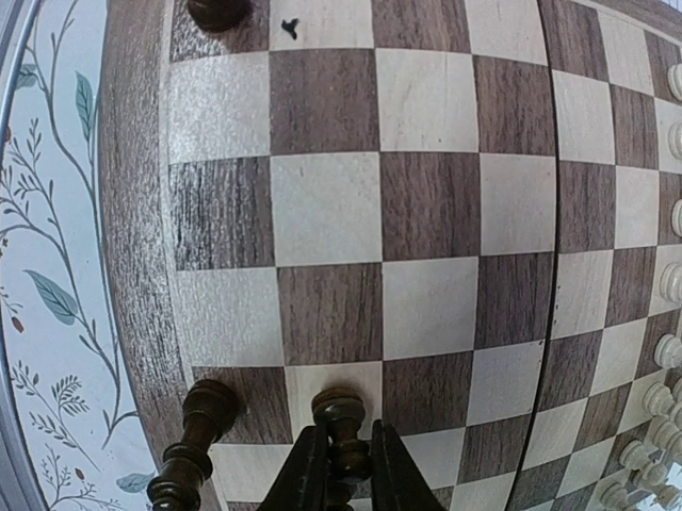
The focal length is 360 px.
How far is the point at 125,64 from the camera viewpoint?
8.6 cm

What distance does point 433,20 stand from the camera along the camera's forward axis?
0.09 metres

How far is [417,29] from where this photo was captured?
0.298 feet

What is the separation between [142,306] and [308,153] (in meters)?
0.07

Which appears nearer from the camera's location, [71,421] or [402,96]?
[402,96]

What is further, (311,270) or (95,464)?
(95,464)

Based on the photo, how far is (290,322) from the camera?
103 mm

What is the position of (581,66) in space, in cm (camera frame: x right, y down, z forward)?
(8.3, -6.5, 9.6)

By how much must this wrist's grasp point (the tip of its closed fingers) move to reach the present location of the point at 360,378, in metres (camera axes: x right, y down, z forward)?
(0.004, -0.014, 0.014)

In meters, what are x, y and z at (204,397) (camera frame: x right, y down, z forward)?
(-0.041, 0.042, 0.096)

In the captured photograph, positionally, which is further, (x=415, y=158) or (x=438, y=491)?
(x=438, y=491)

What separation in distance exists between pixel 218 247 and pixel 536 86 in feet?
0.36

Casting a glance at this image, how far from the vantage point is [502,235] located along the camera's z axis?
103mm

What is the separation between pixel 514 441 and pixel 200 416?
113mm

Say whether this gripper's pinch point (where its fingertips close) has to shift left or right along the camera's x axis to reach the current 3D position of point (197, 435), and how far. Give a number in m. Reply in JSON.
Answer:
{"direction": "left", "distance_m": 0.040}

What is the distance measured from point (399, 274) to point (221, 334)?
0.06 metres

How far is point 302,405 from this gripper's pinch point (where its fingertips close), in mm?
20

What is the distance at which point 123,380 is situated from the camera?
12.7 cm

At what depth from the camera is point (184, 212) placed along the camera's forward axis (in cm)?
9.5

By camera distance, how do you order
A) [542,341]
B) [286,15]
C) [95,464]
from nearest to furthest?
[286,15] < [542,341] < [95,464]

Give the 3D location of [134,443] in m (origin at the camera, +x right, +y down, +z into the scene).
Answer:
(-0.096, 0.088, 0.133)

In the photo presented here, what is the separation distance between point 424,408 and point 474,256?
0.05m

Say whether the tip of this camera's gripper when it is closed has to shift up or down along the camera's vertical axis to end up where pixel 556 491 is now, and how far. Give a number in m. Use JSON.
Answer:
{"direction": "down", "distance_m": 0.061}

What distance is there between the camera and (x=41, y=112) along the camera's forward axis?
0.349 feet

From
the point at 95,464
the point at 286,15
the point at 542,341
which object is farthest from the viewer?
the point at 95,464

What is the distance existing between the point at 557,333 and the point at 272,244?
100 mm

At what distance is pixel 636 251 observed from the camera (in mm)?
109
